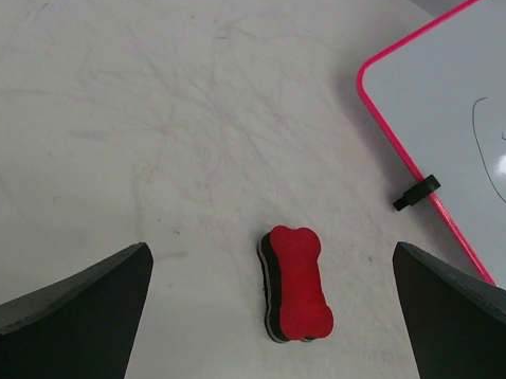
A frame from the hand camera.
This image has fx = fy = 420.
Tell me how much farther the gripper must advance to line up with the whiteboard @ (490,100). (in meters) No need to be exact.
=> 0.22 metres.
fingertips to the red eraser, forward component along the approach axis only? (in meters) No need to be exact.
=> 0.03 metres.
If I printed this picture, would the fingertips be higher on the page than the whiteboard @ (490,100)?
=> No.
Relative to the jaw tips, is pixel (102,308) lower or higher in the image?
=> Lower.
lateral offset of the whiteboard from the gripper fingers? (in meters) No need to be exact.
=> 0.19 metres to the right.
